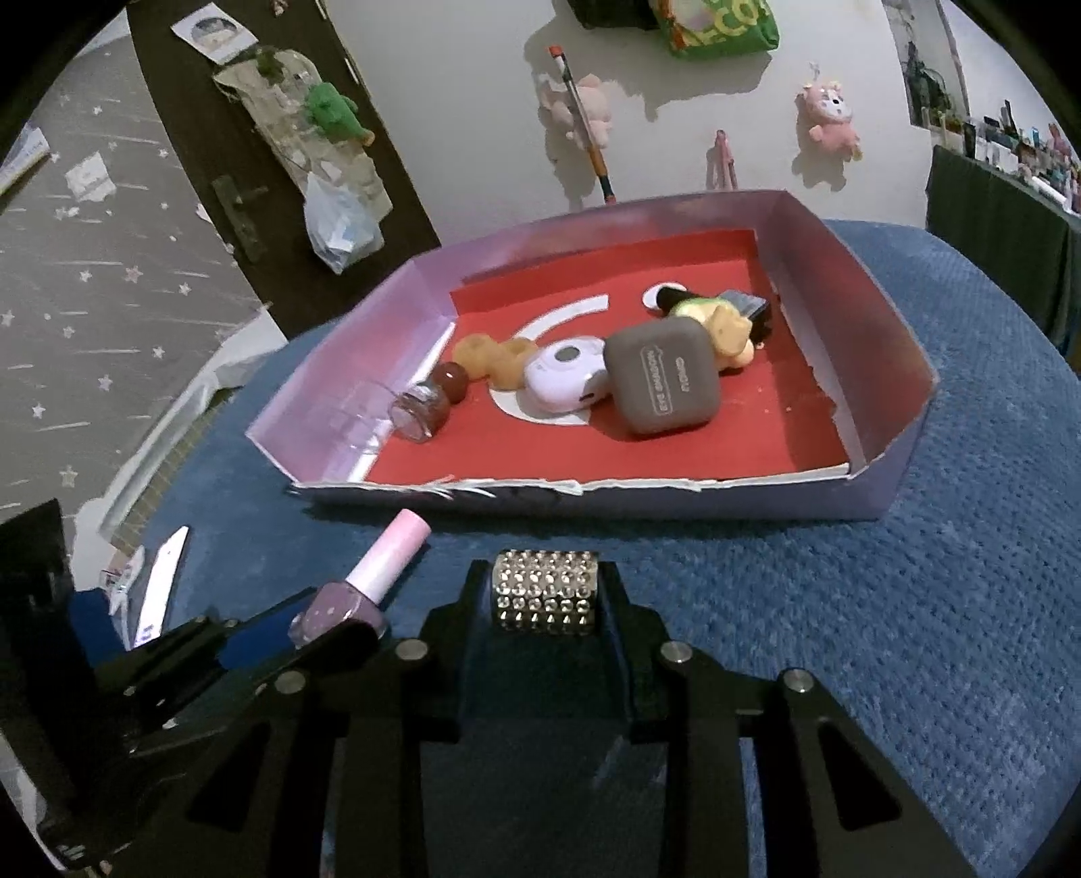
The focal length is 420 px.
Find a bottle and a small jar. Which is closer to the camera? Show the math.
Bottle: at (358, 596), depth ≈ 14.3 cm
Small jar: at (422, 406), depth ≈ 23.3 cm
Comparison: 14.3 < 23.3
Closer to the camera: bottle
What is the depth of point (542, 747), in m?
0.12
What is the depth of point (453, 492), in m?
0.16
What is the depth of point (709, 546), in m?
0.14
